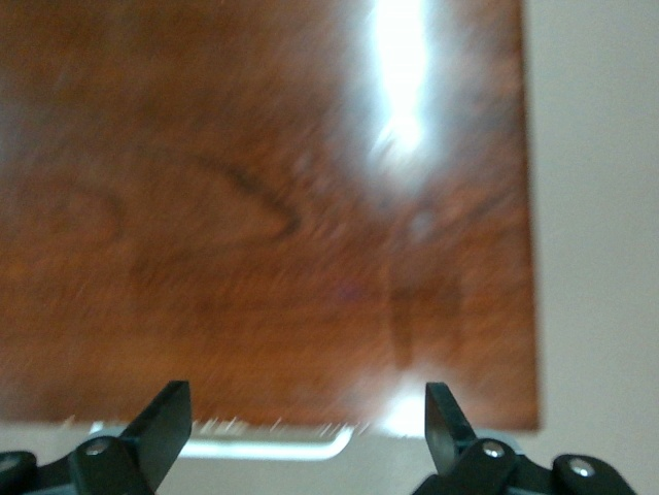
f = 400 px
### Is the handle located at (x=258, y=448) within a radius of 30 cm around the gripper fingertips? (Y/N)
Y

